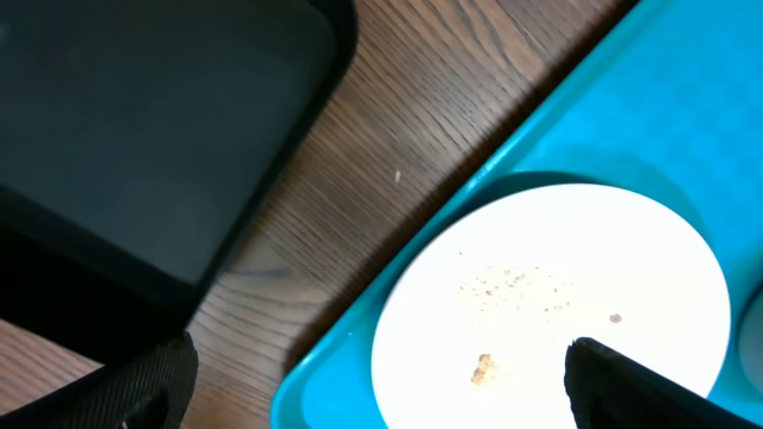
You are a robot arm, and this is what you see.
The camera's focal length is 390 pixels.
Q1. Would shoving the white plate near (634, 293) leftward bring it closer to the middle of the picture?
A1. yes

Q2. Is the tray near (645, 126) less or more of a hazard to an arm working on the left side of the view than to one on the right?
A2. less

